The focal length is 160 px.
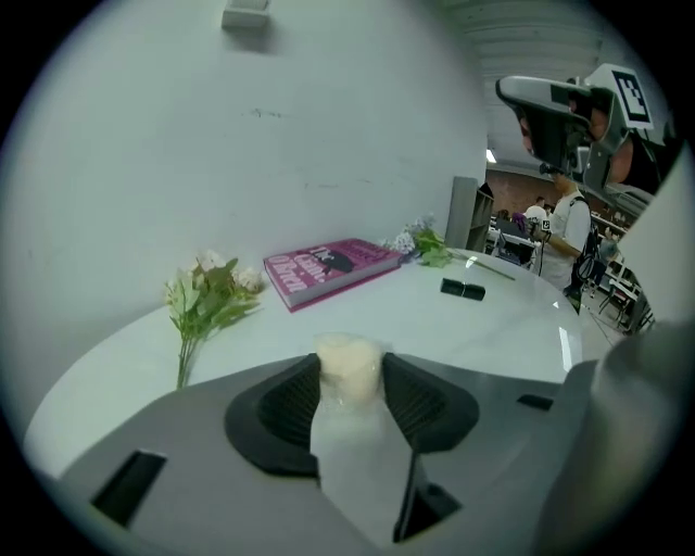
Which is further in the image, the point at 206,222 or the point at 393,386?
the point at 206,222

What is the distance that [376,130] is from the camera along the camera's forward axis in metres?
0.365

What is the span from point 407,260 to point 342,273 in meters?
0.184

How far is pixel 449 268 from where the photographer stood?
1.114ft

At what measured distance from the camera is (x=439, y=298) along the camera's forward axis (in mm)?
246

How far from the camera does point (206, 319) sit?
0.183 meters

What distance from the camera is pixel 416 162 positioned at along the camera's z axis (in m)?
0.510

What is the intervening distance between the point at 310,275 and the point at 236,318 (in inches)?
5.09

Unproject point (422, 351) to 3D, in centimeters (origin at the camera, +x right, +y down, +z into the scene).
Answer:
(8.3, 8.2, 16.2)

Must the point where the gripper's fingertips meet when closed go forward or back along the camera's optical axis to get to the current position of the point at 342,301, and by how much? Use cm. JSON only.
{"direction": "forward", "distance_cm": 13.6}

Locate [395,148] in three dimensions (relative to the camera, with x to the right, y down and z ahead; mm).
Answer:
(153, -409, 429)

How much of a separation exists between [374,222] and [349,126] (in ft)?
0.900

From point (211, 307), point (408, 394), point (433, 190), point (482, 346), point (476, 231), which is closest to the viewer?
point (408, 394)

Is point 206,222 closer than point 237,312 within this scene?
No

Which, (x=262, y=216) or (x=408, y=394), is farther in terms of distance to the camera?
(x=262, y=216)

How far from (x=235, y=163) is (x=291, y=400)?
1.161 feet

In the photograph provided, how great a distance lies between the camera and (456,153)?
0.681 m

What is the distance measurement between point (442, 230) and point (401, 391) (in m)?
0.967

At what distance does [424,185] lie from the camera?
0.586m

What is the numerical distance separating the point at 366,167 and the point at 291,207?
24.0cm

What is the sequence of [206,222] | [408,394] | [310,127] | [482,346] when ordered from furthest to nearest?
[310,127]
[206,222]
[482,346]
[408,394]

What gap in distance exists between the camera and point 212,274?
0.689ft

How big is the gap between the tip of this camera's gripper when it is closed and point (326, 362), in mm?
29

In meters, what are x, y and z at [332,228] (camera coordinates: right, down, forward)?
(-0.038, -0.124, 0.408)

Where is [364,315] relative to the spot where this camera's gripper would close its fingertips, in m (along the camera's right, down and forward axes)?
(0.015, -0.001, 0.108)

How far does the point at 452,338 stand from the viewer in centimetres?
17.4

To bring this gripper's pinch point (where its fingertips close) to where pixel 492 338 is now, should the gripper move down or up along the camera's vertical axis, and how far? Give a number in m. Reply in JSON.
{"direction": "down", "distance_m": 0.027}
